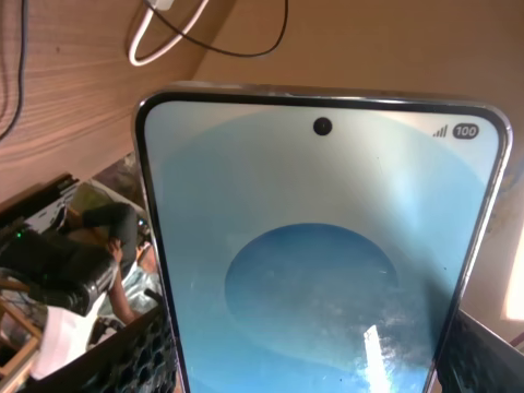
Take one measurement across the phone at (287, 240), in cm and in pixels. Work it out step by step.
Actual size ≈ 7.4 cm
Edge pixels: (154, 240), (479, 240)
Size in pixels = 479 - 154 = 325 px
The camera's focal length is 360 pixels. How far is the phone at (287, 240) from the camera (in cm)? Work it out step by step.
Distance = focal length * actual size / size in pixels = 360 * 7.4 / 325 = 8.2 cm
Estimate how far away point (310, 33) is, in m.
0.818
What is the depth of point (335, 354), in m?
0.094
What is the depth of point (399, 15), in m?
0.790
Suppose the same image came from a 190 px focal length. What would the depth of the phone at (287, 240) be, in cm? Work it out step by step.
Distance = focal length * actual size / size in pixels = 190 * 7.4 / 325 = 4.3 cm
